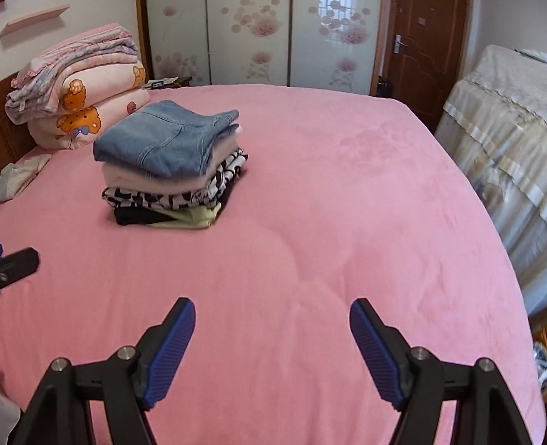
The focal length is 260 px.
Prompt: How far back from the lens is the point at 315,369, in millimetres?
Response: 314

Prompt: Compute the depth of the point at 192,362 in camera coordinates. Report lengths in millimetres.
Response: 316

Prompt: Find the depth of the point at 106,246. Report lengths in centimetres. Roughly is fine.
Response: 49

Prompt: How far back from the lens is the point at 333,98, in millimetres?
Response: 1243

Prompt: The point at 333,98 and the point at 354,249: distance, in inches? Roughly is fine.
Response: 42

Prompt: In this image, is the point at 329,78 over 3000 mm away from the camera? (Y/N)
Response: N

